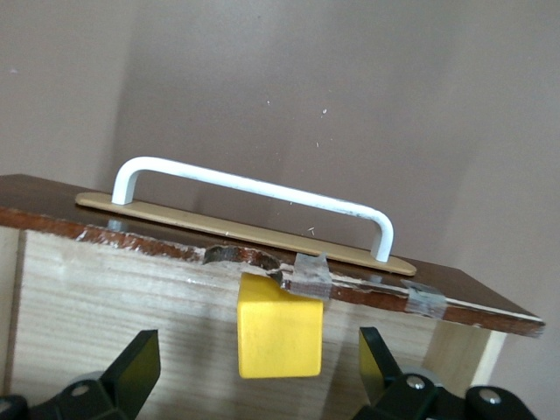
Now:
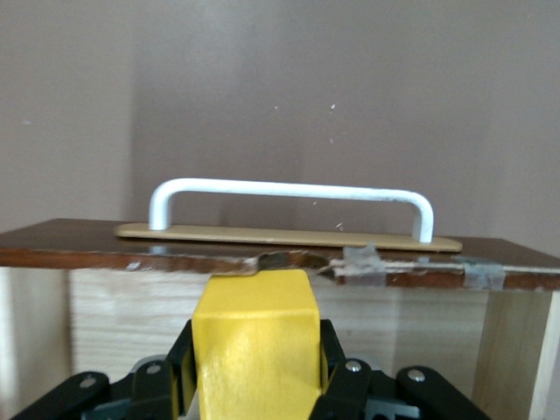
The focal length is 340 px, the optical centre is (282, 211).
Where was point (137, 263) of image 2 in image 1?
[83, 234]
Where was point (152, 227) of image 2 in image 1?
[114, 200]
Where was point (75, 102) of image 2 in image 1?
[66, 60]
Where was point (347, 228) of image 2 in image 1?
[316, 234]
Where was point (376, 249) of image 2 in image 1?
[328, 260]
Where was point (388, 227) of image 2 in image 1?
[359, 238]
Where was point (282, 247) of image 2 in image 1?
[238, 242]
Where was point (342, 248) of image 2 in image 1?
[296, 253]
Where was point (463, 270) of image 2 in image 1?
[407, 295]
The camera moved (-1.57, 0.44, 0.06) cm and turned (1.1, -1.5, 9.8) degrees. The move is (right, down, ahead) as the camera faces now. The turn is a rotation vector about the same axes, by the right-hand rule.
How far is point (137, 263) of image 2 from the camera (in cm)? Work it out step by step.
Match in image 1: (83, 234)
Lens distortion: small
With the camera's turn undone = (83, 234) rotated by (-1.1, 1.5, -9.8) degrees = (102, 273)
Parallax in x = 102 - 137 = -35 px
Pixels from centre = 102 - 282 = -180 px
Depth = (focal length · move right - pixels from centre · move ahead) / parallax = (340 · (-1.57) - (-180) · 0.06) / (-35) = (-533.8 - (-10.8)) / (-35) = -523 / (-35) = 14.9 cm
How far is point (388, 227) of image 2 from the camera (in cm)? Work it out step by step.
Match in image 1: (359, 238)
Lens distortion: small
With the camera's turn undone = (359, 238) rotated by (-1.1, 1.5, -9.8) degrees = (373, 230)
Parallax in x = 373 - 388 = -15 px
Pixels from centre = 373 - 282 = 91 px
Depth = (focal length · move right - pixels from centre · move ahead) / parallax = (340 · (-1.57) - 91 · 0.06) / (-15) = (-533.8 - 5.46) / (-15) = -539.26 / (-15) = 36.0 cm
